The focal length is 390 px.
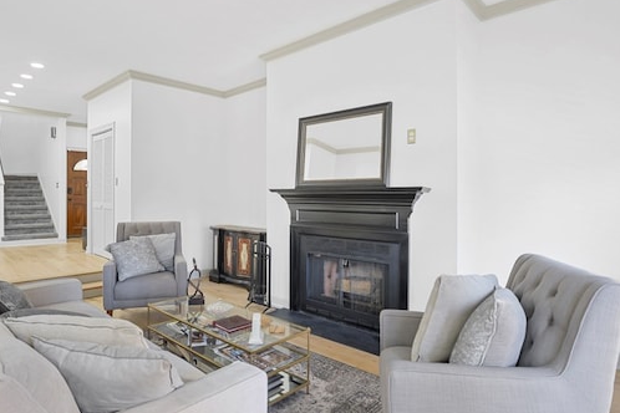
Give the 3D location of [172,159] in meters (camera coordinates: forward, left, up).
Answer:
(5.07, 1.85, 0.62)

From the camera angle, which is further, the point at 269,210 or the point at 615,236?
the point at 269,210

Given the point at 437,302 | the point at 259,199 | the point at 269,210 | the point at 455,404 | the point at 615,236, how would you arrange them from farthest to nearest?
the point at 259,199 → the point at 269,210 → the point at 615,236 → the point at 437,302 → the point at 455,404

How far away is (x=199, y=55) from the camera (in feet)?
13.7

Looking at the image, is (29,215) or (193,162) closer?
(193,162)

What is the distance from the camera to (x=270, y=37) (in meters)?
3.76

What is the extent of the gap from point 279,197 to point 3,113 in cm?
592

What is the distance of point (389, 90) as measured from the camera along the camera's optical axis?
3.27 m

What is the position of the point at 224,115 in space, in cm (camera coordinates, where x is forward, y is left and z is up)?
(560, 126, 133)

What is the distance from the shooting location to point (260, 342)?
2202mm

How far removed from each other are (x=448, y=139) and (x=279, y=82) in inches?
74.1

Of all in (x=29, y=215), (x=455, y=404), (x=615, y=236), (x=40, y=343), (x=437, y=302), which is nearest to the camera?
(x=40, y=343)

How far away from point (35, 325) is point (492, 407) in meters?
1.52

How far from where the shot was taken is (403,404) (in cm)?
140

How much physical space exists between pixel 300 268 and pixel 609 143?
101 inches

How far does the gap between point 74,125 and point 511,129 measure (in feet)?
26.3

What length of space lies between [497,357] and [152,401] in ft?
3.89

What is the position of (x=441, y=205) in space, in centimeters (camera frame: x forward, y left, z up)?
(301, -97, 0)

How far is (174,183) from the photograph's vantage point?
5.10 meters

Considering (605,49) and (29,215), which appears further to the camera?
(29,215)

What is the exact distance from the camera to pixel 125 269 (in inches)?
131

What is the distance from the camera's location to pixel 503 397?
4.51ft

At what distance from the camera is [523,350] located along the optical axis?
159 centimetres
